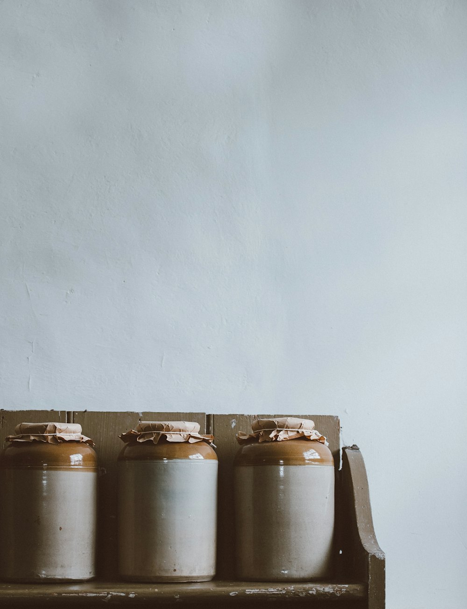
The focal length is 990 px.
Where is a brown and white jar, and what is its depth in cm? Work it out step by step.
Pixel: (166, 504)
Opposite edges: (166, 422), (166, 580)
Apparent size = 580 - 422 = 158 px
Physical size: about 28.6 cm
Depth = focal length * physical size / apparent size = 990 * 28.6 / 158 = 179.2 cm
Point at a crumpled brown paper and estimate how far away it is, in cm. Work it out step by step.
Pixel: (166, 432)
Opposite edges: (118, 435), (214, 436)
Apparent size = sqrt((214 - 118)^2 + (436 - 435)^2) = 96 px
Physical size: about 17.4 cm
Depth = focal length * physical size / apparent size = 990 * 17.4 / 96 = 179.4 cm
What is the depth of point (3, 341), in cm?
221.4
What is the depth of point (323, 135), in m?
2.48
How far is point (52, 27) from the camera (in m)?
2.39
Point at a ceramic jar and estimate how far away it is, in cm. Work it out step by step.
Pixel: (284, 502)
Opposite edges: (284, 418), (284, 580)
Apparent size = 580 - 418 = 162 px
Physical size: about 29.5 cm
Depth = focal length * physical size / apparent size = 990 * 29.5 / 162 = 180.3 cm
